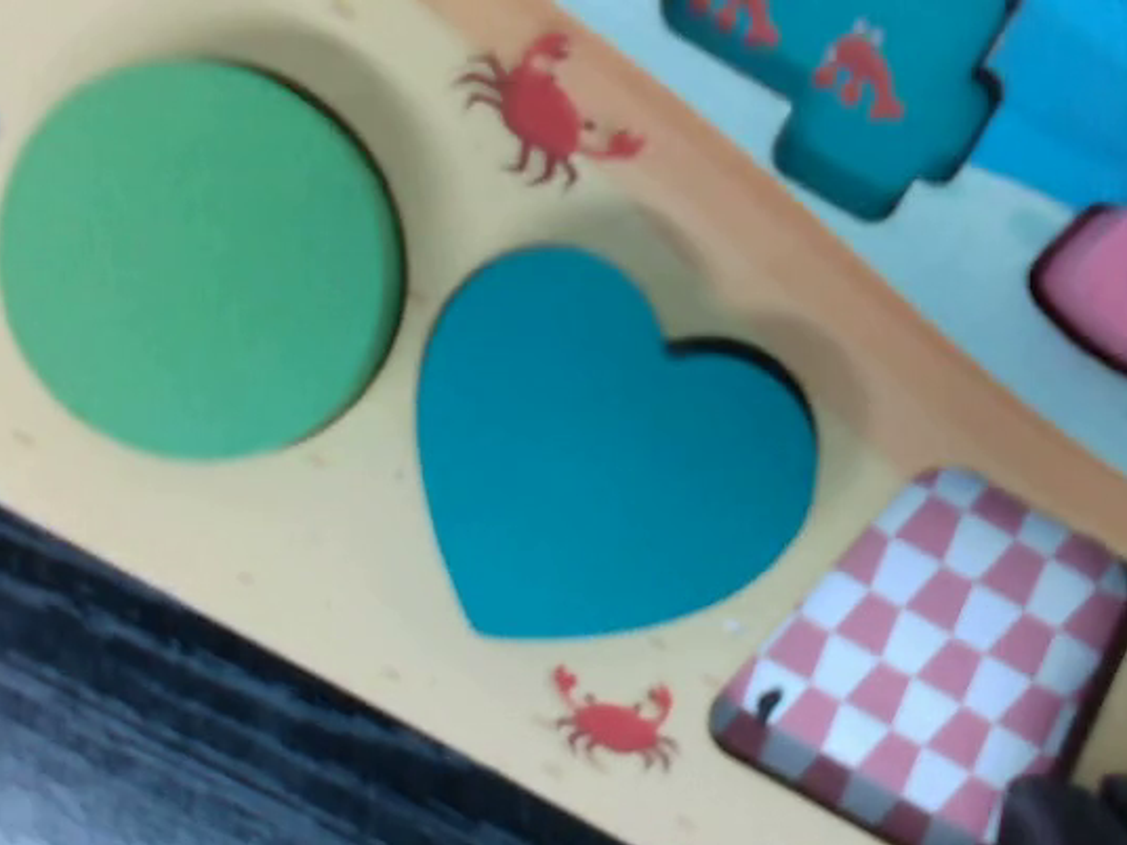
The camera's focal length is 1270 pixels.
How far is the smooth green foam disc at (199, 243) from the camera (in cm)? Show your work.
True size ≈ 2.3 cm
Edges: (182, 57), (219, 457)
Apparent size = sqrt((219 - 182)^2 + (457 - 57)^2) = 402 px
Distance = focal length * true size / apparent size = 1270 * 2.3 / 402 = 7.3 cm
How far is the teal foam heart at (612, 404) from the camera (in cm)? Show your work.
True size ≈ 2.4 cm
Edges: (596, 256), (638, 628)
Apparent size = sqrt((638 - 596)^2 + (628 - 256)^2) = 374 px
Distance = focal length * true size / apparent size = 1270 * 2.4 / 374 = 8.1 cm
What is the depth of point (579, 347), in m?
0.08
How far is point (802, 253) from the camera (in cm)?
7.9
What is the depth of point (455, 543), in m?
0.08
